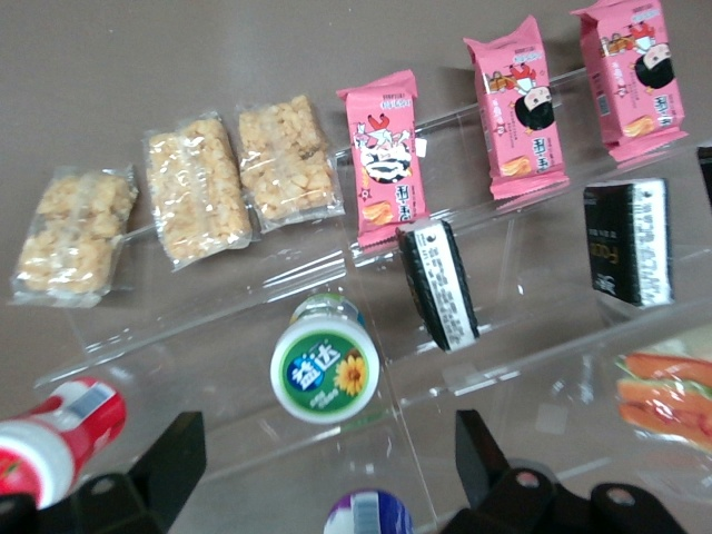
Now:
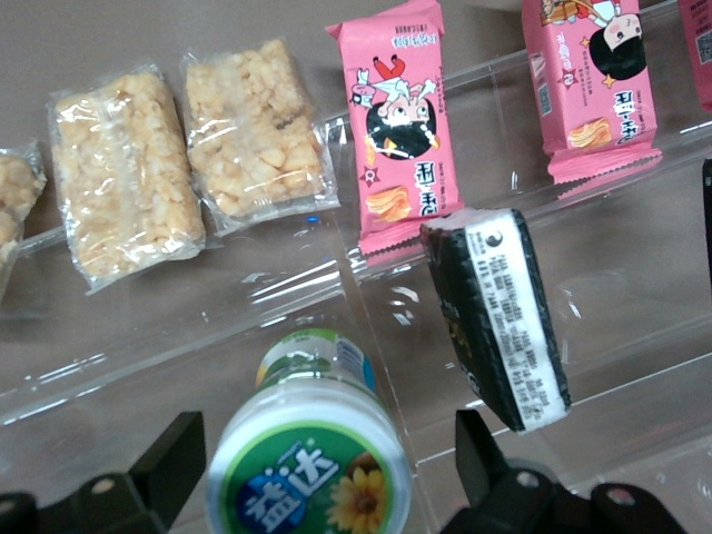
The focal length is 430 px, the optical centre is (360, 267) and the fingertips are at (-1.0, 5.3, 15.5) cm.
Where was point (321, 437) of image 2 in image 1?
[331, 339]
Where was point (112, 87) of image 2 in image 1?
[189, 129]
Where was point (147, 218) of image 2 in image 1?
[214, 220]
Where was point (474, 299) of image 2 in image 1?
[419, 272]
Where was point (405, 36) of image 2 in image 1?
[389, 101]
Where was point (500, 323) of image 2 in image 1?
[435, 286]
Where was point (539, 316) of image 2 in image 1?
[458, 283]
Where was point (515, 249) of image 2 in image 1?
[443, 244]
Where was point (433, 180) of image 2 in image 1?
[407, 197]
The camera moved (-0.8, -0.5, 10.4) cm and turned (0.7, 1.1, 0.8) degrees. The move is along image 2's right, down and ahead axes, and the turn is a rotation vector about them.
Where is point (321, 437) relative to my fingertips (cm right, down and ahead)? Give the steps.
In image 1: (331, 339)
Lens distortion: small
Corrected for the turn = (331, 339) rotated by (-0.7, -1.1, -0.8) degrees = (324, 345)
Disparity in y = 345 - 437 = -92 px
Pixels from centre = 345 - 267 = 78 px
Depth = (focal length · move down - pixels from centre · move ahead) / disparity = (430 · (-0.5) - 78 · 10.4) / (-92) = (-215 - 811.2) / (-92) = -1026.2 / (-92) = 11.2 cm
Right of the camera = (x - centre x) · depth / focal length = (321 - 360) · 11.2 / 430 = -1.0 cm
Down from the camera = (y - centre y) · depth / focal length = (437 - 267) · 11.2 / 430 = 4.4 cm
Offset = (right, down, depth) - fingertips = (-1.0, 4.4, 11.2) - (-1.0, 5.3, 15.5) = (0.0, -0.9, -4.3) cm
Between the fingers? maybe
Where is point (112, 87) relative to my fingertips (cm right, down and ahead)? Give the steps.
In image 1: (189, 129)
Lens distortion: small
Corrected for the turn = (189, 129) rotated by (-0.7, -1.1, -0.8) degrees = (178, 136)
Disparity in x = 178 - 112 = 66 px
Pixels from centre = 178 - 360 = -182 px
Depth = (focal length · move right - pixels from centre · move ahead) / disparity = (430 · (-0.8) - (-182) · 10.4) / 66 = (-344 - (-1892.8)) / 66 = 1548.8 / 66 = 23.5 cm
Right of the camera ≈ -13.7 cm
Down from the camera ≈ -10.0 cm
Offset = (right, down, depth) - fingertips = (-13.7, -10.0, 23.5) - (-1.0, 5.3, 15.5) = (-12.7, -15.3, 8.0) cm
Between the fingers? no
